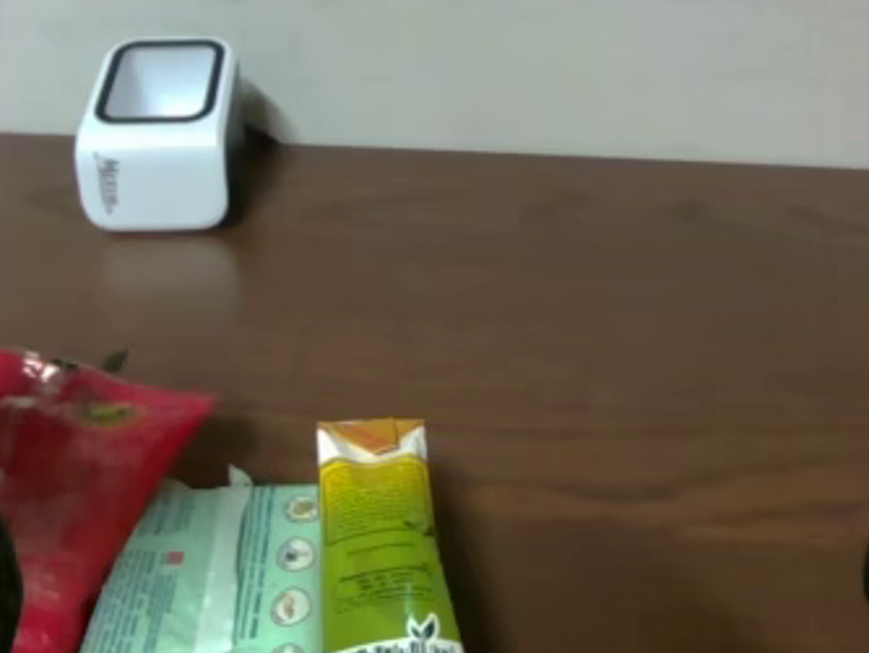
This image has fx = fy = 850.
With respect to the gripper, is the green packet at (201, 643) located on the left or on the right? Left.
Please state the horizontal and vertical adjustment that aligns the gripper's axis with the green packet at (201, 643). Left: 2.7 inches / down: 5.3 inches.
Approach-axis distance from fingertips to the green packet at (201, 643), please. ~4.2 inches.
